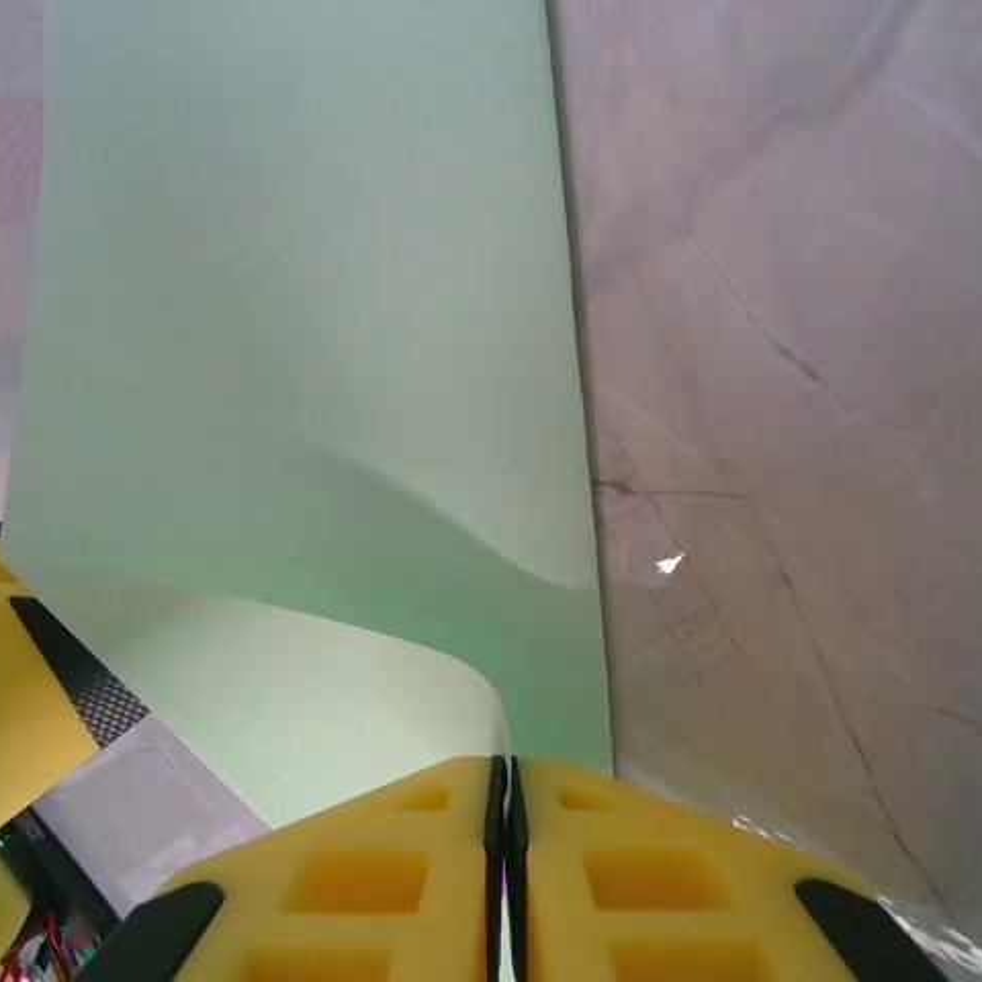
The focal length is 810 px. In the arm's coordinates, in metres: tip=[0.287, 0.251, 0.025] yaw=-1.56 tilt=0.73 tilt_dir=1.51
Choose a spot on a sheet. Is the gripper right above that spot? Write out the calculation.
Sheet: at (297, 307)
Going straight down, the gripper lands at: (555, 754)
Offset right in the image ≈ -0.035 m
Offset up in the image ≈ 0.052 m
Image right, in the arm's axes = (cos(yaw), sin(yaw)) = (cos(-1.56), sin(-1.56)) = (0.011, -1.000)
Image up, in the arm's axes = (-sin(yaw), cos(yaw)) = (1.000, 0.011)
Move = offset right × image right + offset up × image up = -0.035 × (0.011, -1.000) + 0.052 × (1.000, 0.011) = (0.052, 0.036) m
New position = tip + move = (0.287, 0.251) + (0.052, 0.036) = (0.339, 0.287) m
Length of the move = √(0.052² + 0.036²) = 0.063 m
Lined up (within 0.02 m)? 0.063 ≥ 0.02, so no
